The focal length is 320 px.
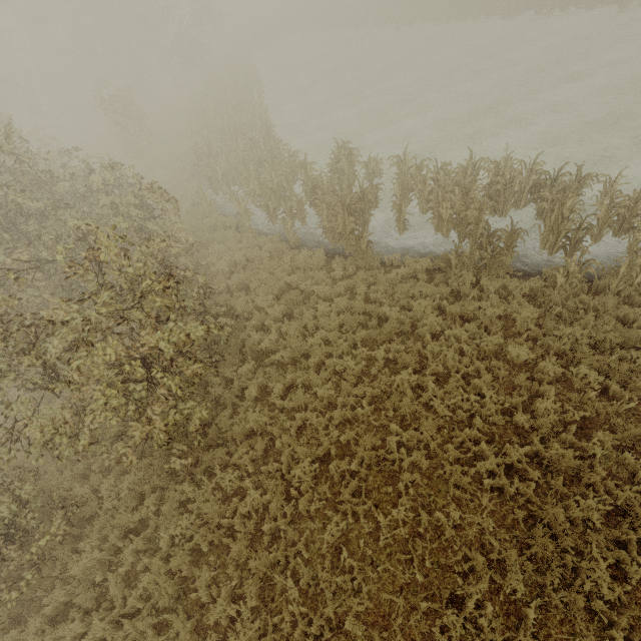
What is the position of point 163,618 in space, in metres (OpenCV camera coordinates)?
(-2.87, 5.45, 5.86)

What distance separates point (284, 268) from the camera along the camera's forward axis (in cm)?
1104

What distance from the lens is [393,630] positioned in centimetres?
512

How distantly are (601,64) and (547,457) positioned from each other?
22.7 metres

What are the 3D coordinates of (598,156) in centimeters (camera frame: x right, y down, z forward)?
(1078, -635, 1243)

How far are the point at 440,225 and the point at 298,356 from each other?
6317 millimetres

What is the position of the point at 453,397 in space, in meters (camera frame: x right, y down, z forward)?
(2.91, 1.68, 7.03)

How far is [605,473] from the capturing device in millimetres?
5465

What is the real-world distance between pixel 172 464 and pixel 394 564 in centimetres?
458

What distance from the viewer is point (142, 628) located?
18.3 ft

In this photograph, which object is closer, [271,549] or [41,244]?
[271,549]

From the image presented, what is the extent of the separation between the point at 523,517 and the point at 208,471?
6.39m

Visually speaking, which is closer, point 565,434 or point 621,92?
point 565,434

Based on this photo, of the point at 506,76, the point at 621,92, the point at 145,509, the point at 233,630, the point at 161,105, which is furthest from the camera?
the point at 161,105

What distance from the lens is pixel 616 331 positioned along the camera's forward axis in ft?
22.8

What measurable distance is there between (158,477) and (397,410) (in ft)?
18.3

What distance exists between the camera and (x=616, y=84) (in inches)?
615

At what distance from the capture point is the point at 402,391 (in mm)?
7180

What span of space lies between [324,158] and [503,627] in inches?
731

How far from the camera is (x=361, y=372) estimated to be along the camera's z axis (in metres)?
8.14

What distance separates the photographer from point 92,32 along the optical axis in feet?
83.5

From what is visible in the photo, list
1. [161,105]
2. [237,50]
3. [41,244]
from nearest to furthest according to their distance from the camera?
1. [41,244]
2. [161,105]
3. [237,50]
